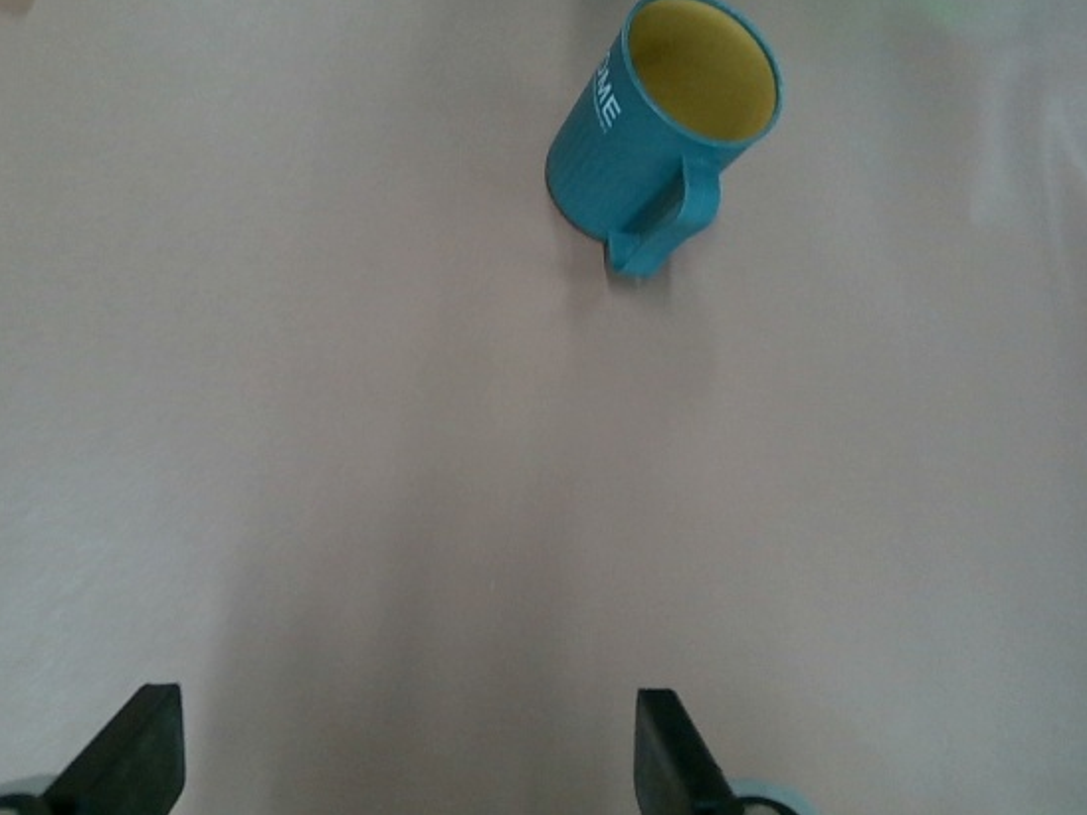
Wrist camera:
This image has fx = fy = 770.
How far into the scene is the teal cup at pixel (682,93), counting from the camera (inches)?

15.0 in.

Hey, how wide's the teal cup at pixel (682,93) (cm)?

7.1 cm.

